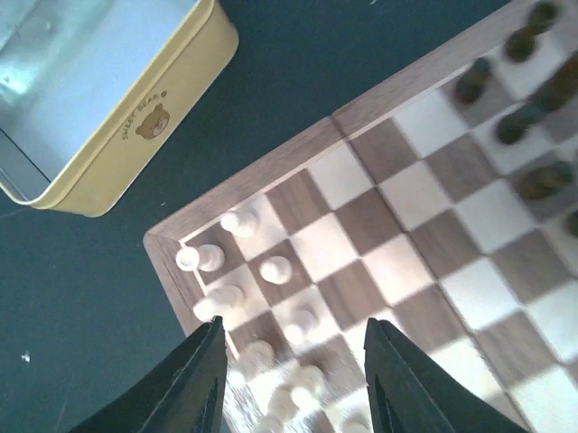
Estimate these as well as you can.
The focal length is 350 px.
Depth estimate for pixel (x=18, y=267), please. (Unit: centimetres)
27.8 centimetres
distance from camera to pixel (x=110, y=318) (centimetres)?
25.4 centimetres
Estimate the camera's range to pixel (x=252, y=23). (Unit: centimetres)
25.9 centimetres
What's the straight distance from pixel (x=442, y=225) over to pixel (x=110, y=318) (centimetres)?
23.1 centimetres
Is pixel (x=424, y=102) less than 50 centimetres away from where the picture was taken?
yes
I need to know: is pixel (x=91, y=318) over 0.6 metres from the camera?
no
